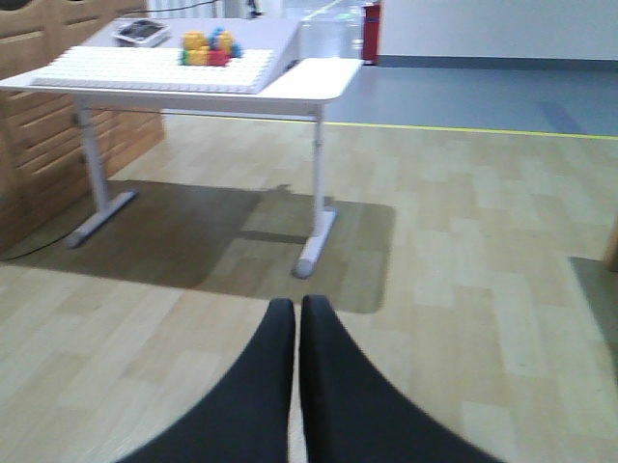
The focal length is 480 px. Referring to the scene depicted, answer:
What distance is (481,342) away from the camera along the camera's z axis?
1.39m

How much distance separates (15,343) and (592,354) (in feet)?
5.42

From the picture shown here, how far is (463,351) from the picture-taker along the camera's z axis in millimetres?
1365

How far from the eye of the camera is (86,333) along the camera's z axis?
1460 millimetres

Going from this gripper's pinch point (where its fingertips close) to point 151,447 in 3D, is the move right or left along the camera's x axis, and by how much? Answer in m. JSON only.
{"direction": "left", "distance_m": 0.019}

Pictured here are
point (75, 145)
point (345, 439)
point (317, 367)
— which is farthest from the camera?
point (75, 145)

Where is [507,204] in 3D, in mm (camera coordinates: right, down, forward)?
(885, -21, 2061)

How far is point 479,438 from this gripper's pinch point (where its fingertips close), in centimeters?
118.8

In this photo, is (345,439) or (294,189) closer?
(345,439)

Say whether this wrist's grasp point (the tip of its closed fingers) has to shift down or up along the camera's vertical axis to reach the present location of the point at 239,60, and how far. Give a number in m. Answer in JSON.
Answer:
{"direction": "up", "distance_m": 0.510}

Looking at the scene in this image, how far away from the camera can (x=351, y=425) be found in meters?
0.07

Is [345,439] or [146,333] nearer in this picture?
[345,439]

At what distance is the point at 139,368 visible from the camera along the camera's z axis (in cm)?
132.2

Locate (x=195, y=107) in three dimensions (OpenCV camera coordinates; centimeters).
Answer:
(-32.8, -32.2, 150.3)

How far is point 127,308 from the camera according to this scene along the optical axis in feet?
4.78

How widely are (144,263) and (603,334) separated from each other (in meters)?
1.47

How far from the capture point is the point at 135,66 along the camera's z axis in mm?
1532

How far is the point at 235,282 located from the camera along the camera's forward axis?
1573 millimetres

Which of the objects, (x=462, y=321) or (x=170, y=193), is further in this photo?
(x=170, y=193)

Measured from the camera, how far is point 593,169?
7.967 feet

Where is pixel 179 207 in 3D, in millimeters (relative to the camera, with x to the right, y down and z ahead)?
(-529, -9, 2090)

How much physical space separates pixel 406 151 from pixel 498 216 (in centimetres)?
95.4

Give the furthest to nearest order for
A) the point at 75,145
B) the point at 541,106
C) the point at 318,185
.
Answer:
the point at 541,106 → the point at 75,145 → the point at 318,185

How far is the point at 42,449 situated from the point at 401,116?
3.01 m

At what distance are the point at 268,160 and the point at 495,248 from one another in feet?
4.64

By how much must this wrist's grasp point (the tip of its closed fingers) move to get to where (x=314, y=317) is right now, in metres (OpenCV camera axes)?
(0.003, -0.006, -0.014)

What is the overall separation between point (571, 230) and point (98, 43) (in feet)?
6.24
